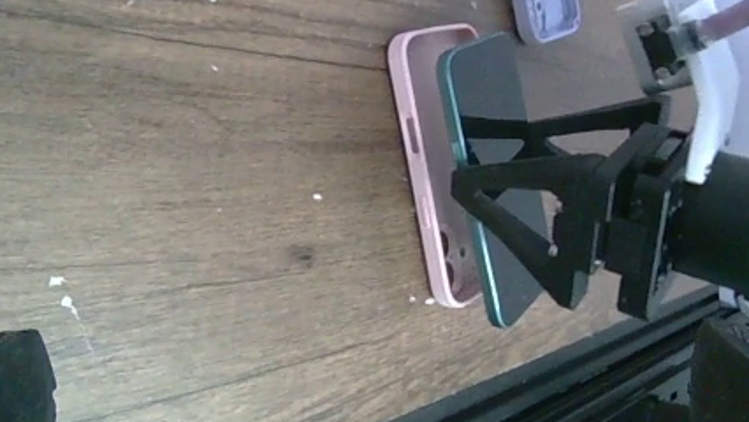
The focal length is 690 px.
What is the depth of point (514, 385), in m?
0.428
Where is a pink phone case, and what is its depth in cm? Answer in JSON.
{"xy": [415, 50], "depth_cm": 38.1}
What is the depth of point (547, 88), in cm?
48.5
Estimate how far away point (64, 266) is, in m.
0.236
